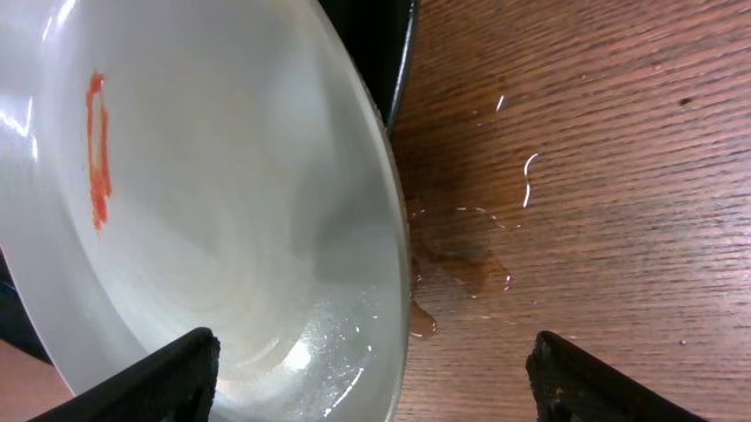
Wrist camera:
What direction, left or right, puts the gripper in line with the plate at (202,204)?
left
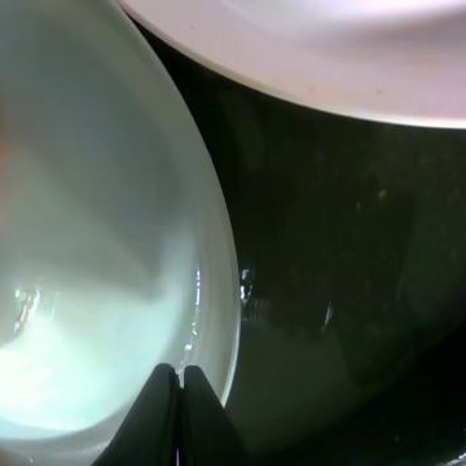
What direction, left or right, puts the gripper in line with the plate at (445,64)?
right
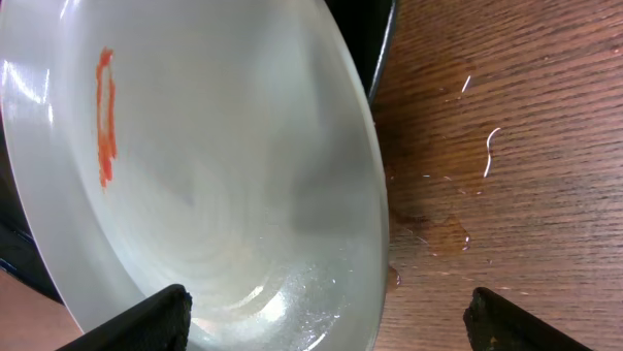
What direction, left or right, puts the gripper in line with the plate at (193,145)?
left
